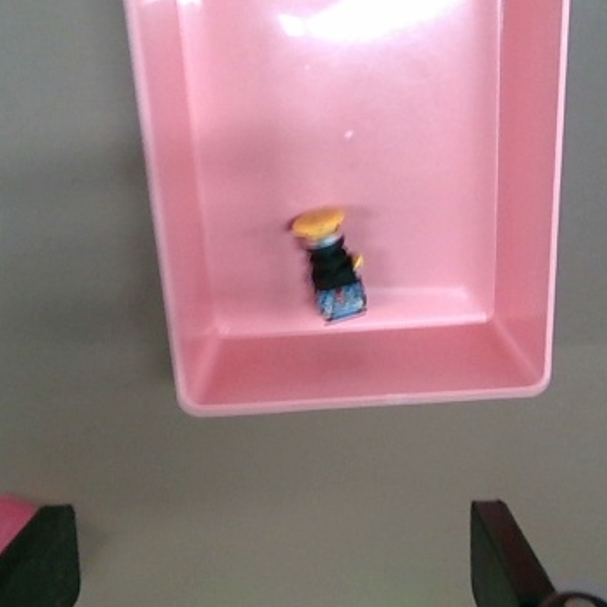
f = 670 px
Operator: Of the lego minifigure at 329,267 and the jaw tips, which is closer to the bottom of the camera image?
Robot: The jaw tips
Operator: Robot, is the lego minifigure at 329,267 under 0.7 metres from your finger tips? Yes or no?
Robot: Yes
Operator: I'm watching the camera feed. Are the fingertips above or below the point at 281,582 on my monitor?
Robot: Above
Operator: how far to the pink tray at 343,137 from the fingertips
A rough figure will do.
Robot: 0.35 metres
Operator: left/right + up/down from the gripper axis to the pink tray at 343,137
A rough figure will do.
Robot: Right 0.03 metres, then up 0.12 metres
